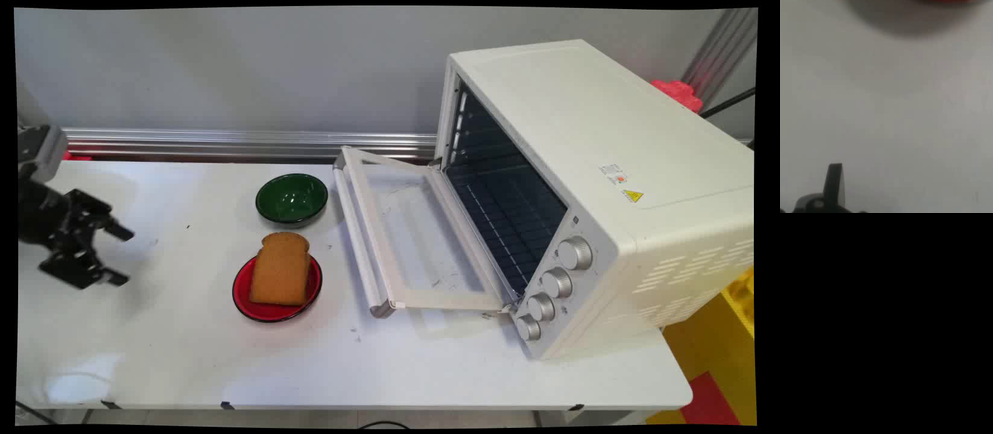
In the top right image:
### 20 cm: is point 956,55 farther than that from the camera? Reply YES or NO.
YES

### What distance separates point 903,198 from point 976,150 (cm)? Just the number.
6.8

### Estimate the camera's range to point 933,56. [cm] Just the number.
30.1

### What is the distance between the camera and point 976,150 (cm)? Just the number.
29.3

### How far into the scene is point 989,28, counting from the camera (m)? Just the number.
0.308

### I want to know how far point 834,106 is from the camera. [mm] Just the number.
288

